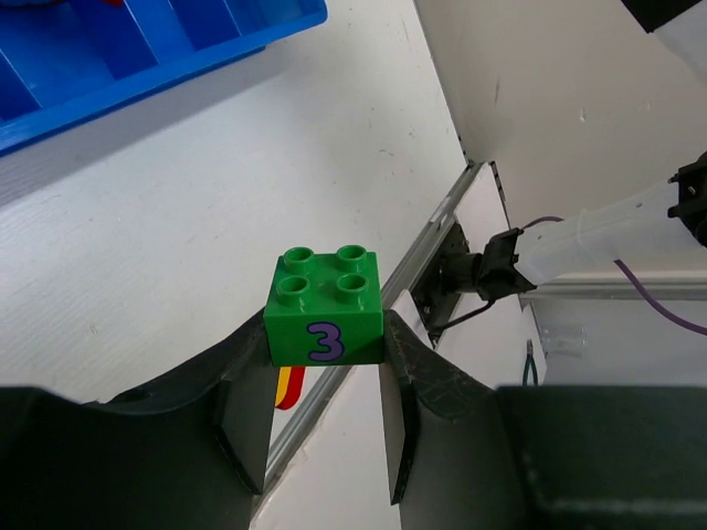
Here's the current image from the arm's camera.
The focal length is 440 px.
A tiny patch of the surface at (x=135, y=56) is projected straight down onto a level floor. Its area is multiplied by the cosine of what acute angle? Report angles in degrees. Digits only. 89
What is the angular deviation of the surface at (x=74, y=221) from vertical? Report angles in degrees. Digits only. 90
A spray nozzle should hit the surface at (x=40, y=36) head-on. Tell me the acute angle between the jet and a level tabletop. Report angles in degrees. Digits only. 88
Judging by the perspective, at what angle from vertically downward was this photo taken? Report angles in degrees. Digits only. 51
